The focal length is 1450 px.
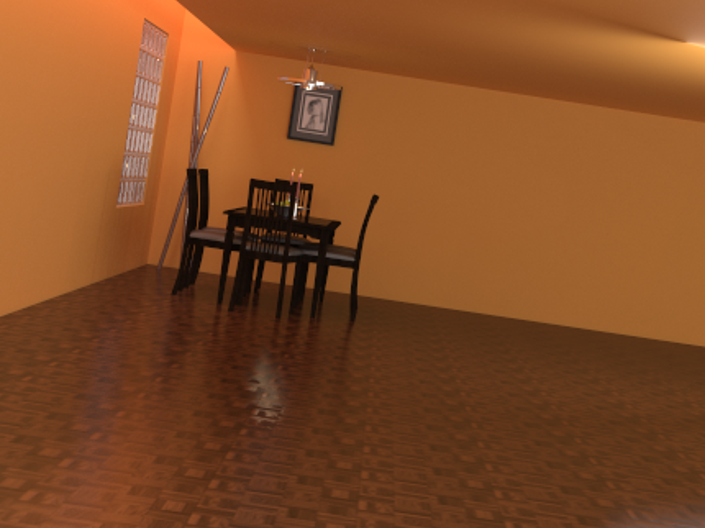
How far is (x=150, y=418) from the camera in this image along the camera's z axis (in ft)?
16.3

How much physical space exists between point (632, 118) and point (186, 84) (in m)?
3.44

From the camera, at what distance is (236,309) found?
29.2 feet

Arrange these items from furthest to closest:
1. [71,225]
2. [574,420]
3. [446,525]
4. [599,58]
[71,225]
[599,58]
[574,420]
[446,525]

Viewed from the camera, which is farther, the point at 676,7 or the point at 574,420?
the point at 574,420

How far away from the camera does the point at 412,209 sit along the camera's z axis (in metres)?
11.2

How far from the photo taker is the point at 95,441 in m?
4.48

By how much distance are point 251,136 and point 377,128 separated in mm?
969

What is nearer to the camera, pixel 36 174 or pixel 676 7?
pixel 676 7

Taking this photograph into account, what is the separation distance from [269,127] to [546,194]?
86.3 inches

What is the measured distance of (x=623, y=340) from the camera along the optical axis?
1069 centimetres

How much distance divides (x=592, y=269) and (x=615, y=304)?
32cm

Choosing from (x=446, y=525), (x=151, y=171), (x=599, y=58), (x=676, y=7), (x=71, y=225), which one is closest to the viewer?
(x=446, y=525)

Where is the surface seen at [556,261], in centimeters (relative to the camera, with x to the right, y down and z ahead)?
(158, -2, 1116)

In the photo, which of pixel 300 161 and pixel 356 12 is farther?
pixel 300 161

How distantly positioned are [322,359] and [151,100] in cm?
382

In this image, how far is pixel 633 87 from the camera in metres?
9.00

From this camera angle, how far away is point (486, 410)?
624 centimetres

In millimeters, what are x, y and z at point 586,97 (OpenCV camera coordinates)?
(1689, -1202, 10397)

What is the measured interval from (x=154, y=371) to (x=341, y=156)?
5346mm

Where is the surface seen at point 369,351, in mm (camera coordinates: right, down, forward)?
(94, 462, 7732)

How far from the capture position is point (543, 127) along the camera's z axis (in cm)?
1110

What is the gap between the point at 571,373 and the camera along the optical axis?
8.10 metres
